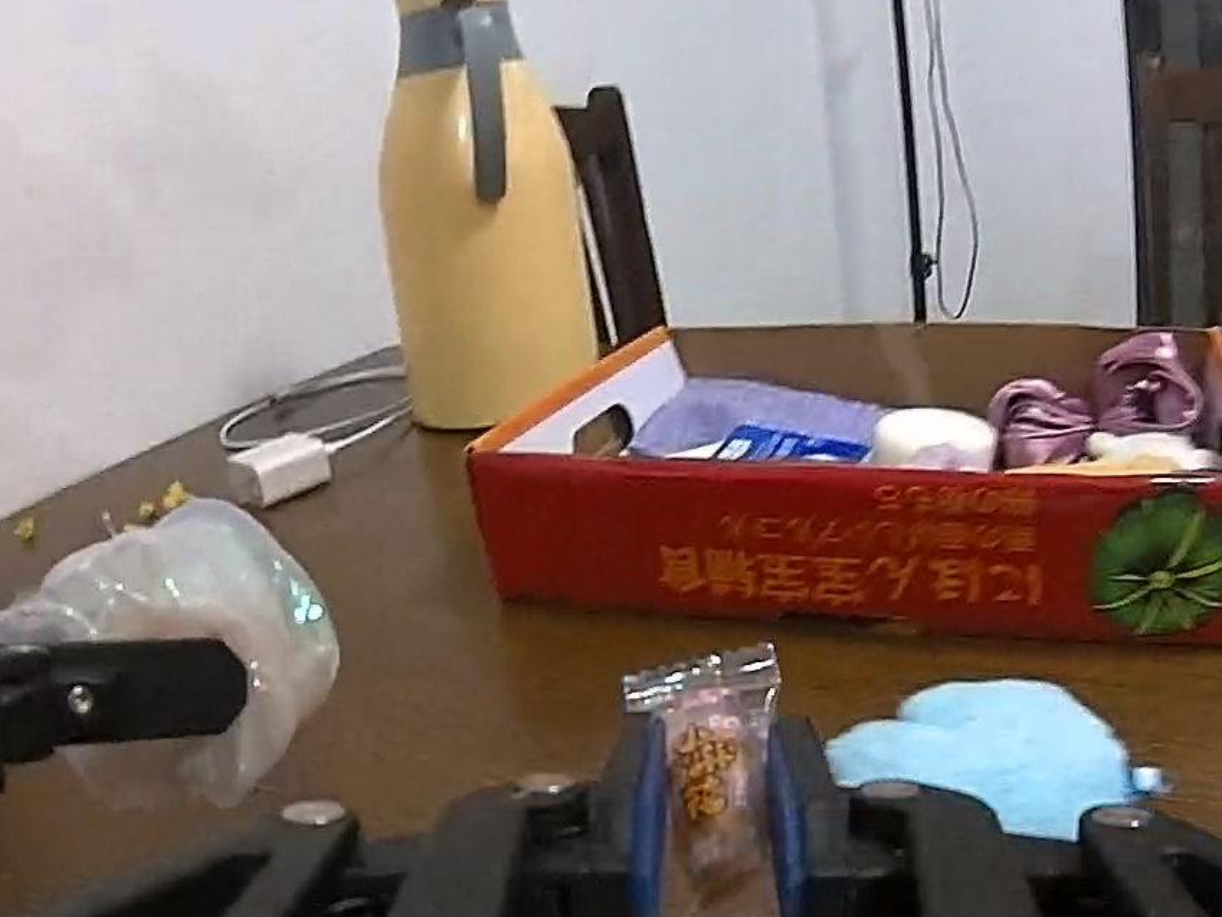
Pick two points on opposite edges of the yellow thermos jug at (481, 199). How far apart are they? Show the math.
True size ≈ 13.6 cm
Opposite edges: (381, 216), (576, 184)
Size in pixels = √((576 - 381)² + (216 - 184)²) = 198 px
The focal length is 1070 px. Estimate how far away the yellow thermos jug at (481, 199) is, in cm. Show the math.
Depth = focal length × true size / size in pixels = 1070 × 13.6 / 198 = 73.5 cm
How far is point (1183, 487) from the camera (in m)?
0.347
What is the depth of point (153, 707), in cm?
15.9
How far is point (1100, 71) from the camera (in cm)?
181.8
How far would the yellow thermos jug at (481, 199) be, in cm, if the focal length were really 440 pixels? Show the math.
Depth = focal length × true size / size in pixels = 440 × 13.6 / 198 = 30.2 cm
